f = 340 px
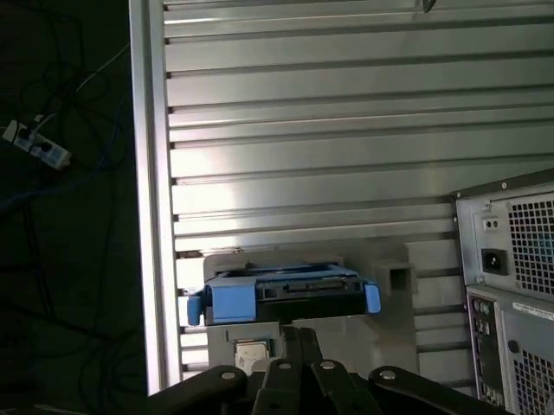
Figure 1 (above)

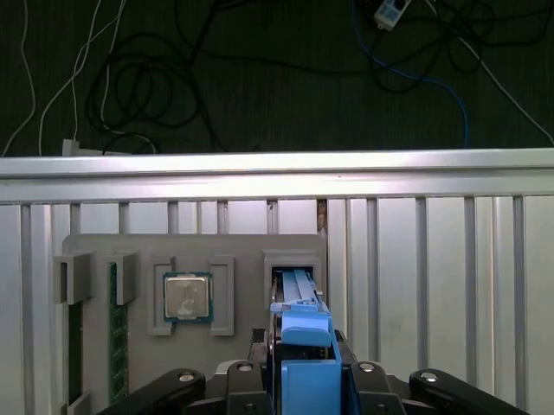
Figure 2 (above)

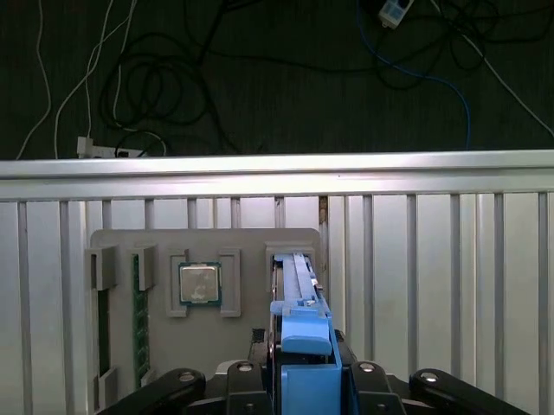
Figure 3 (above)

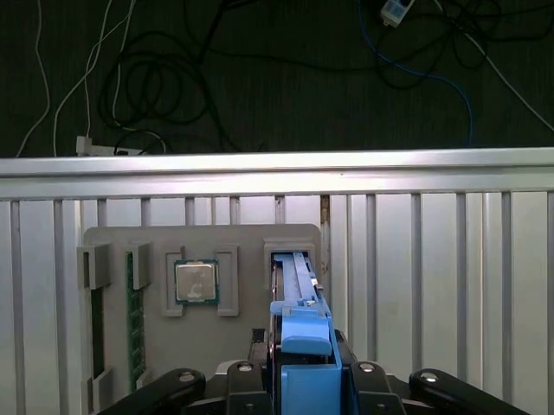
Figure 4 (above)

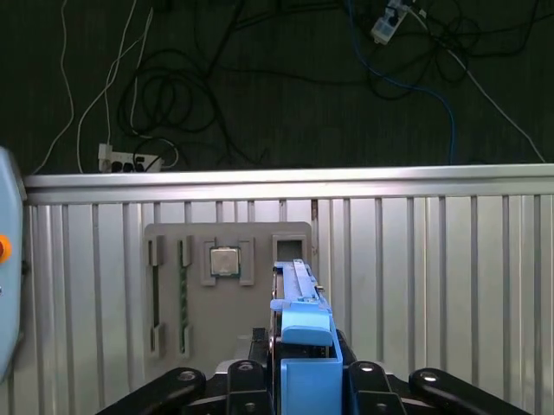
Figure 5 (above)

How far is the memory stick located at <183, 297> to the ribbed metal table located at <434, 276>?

The distance of the memory stick located at <183, 297> from the ribbed metal table located at <434, 276> is about 31.2 cm.

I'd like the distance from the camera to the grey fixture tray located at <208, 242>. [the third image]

The image puts the grey fixture tray located at <208, 242> at a depth of 30.4 cm.

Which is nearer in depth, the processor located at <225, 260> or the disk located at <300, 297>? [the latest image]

Between the processor located at <225, 260> and the disk located at <300, 297>, the one closer to the camera is the disk.

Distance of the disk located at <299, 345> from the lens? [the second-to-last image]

The camera's distance to the disk located at <299, 345> comes out to 12.2 cm.

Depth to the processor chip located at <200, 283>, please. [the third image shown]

The camera sees the processor chip located at <200, 283> at a depth of 29.4 cm.

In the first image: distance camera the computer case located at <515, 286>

Measured from the camera, the computer case located at <515, 286> is 30.5 cm away.

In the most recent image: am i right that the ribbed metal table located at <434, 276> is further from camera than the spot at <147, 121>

No.

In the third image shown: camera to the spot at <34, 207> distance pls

The spot at <34, 207> sits 31.4 cm from the camera.

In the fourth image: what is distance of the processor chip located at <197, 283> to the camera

The processor chip located at <197, 283> sits 28.5 cm from the camera.

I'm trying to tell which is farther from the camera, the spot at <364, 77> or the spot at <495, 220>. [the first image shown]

Ranking the spot at <364, 77> and the spot at <495, 220> by depth, the farther comes out as the spot at <364, 77>.

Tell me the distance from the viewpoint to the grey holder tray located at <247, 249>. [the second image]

The camera's distance to the grey holder tray located at <247, 249> comes out to 27.0 cm.

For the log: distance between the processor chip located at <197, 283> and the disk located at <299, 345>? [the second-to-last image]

Between the processor chip located at <197, 283> and the disk located at <299, 345>, the distance is 18.0 cm.

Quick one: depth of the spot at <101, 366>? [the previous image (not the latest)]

The camera is separated from the spot at <101, 366> by 29.6 cm.

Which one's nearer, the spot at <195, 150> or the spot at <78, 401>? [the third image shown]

Of the spot at <195, 150> and the spot at <78, 401>, the camera is closer to the spot at <78, 401>.

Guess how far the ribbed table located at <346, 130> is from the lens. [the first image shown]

The distance from the camera to the ribbed table located at <346, 130> is 38.0 cm.

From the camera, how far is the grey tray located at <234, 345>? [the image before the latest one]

The grey tray located at <234, 345> appears at a camera distance of 29.6 cm.

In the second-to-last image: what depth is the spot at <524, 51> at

The spot at <524, 51> appears at a camera distance of 112.0 cm.

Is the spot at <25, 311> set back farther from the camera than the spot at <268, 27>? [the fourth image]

No.

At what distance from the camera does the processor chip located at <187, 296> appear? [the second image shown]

The processor chip located at <187, 296> has a depth from the camera of 25.8 cm.

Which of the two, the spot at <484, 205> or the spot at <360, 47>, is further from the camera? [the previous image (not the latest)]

Between the spot at <484, 205> and the spot at <360, 47>, the object deeper in the scene is the spot at <360, 47>.

